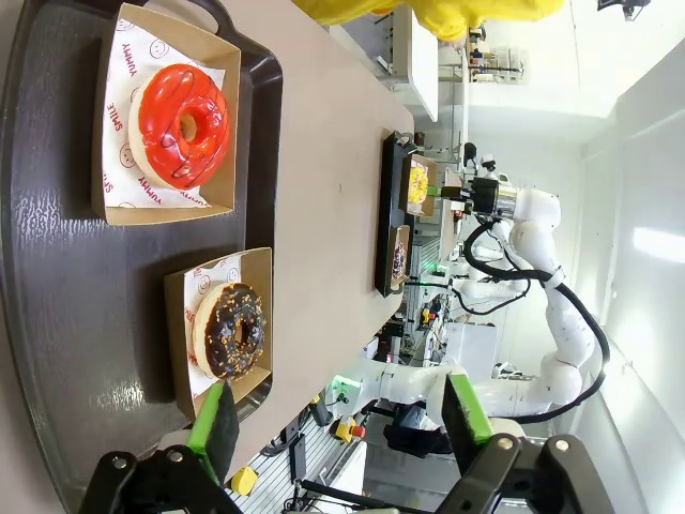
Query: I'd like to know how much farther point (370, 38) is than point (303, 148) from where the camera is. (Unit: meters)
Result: 2.68 m
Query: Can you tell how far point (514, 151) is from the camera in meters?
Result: 4.26 m
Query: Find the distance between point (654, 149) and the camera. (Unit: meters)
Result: 2.46 m
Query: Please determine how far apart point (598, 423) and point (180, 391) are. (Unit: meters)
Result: 3.90 m
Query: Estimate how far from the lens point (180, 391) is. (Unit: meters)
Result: 0.31 m
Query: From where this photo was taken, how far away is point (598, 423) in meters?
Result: 2.87 m
